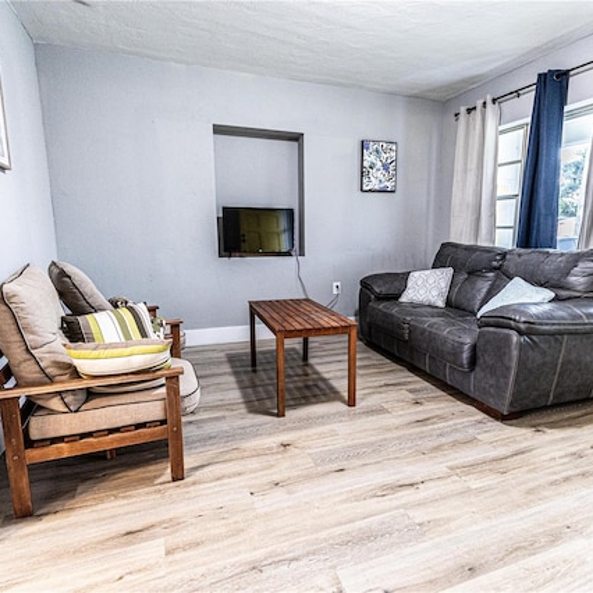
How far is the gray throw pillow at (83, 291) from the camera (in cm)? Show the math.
Endpoints: (52, 260), (94, 312)
Actual span ≈ 35.4 cm
Apparent span = √((94 - 52)² + (312 - 260)²) = 67 px
Focal length ≈ 390 px
Depth = focal length · actual span / apparent span = 390 · 35.4 / 67 = 206.1 cm
